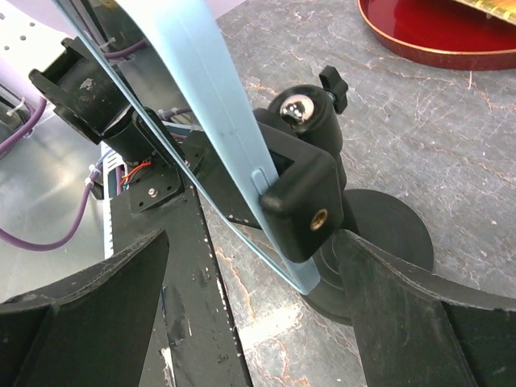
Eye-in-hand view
the glossy deep-red round plate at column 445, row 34 distance (gripper tips): 33.4 centimetres.
